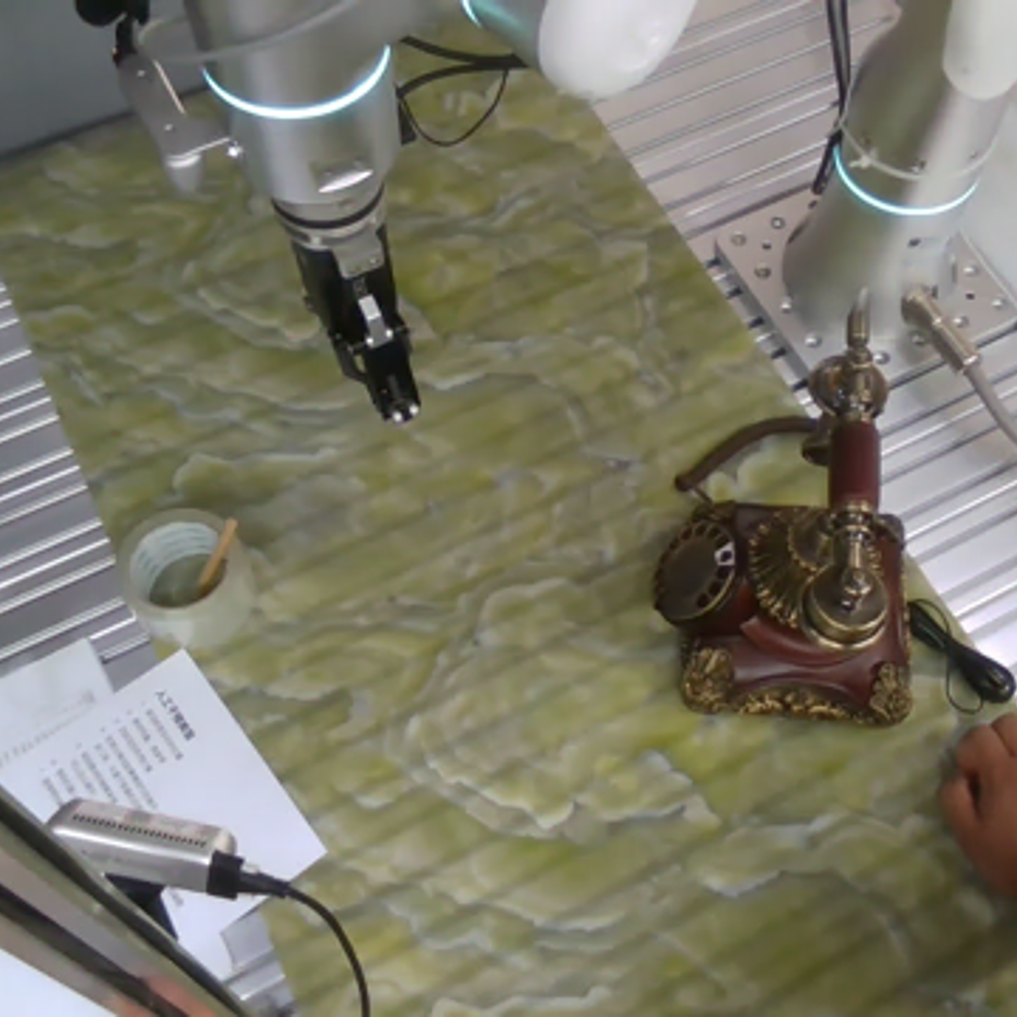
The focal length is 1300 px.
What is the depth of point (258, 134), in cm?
70.6
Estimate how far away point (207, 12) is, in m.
0.64
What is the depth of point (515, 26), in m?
0.64
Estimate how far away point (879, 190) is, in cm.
107.7
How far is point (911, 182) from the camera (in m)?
1.06
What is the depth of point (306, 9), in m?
0.63
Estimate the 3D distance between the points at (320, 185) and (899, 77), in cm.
48.4
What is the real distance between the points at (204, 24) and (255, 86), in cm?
3.8
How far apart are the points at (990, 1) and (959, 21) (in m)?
0.03
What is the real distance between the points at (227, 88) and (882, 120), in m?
0.55
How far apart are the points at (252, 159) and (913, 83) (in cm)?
51.6
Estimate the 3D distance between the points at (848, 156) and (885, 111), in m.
0.07
